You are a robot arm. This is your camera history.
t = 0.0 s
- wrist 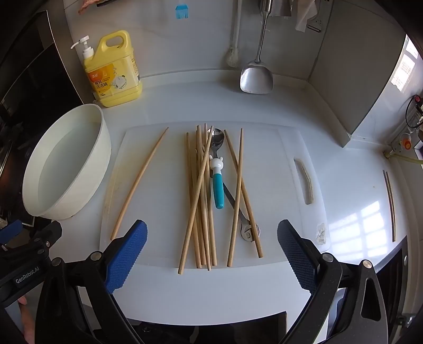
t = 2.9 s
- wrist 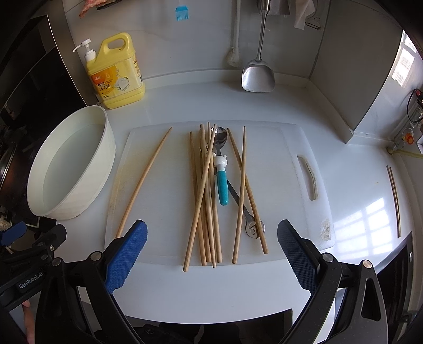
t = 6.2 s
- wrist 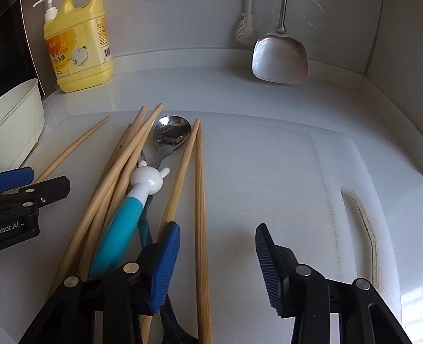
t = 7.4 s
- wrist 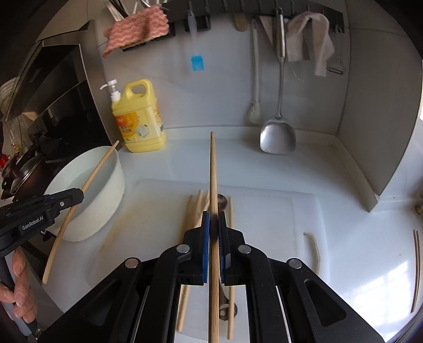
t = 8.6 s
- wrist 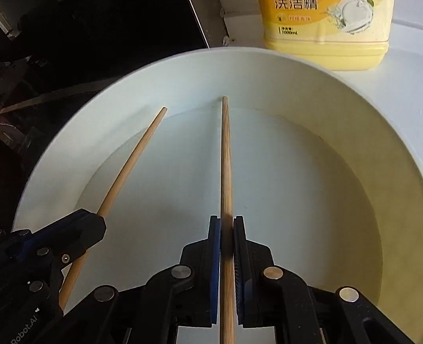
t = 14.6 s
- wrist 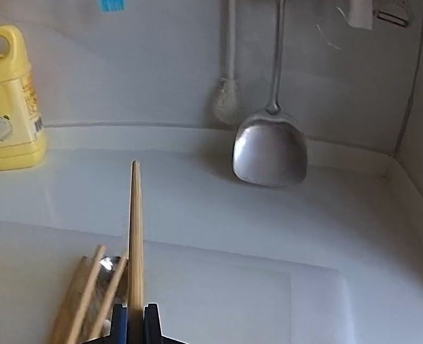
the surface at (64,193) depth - 39.3cm.
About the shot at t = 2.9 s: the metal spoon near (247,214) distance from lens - 23.5cm.
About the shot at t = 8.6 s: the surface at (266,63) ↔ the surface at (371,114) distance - 8.0cm.
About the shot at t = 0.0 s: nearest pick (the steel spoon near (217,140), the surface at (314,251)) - The surface at (314,251).
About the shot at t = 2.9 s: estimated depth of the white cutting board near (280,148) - 29.5cm.
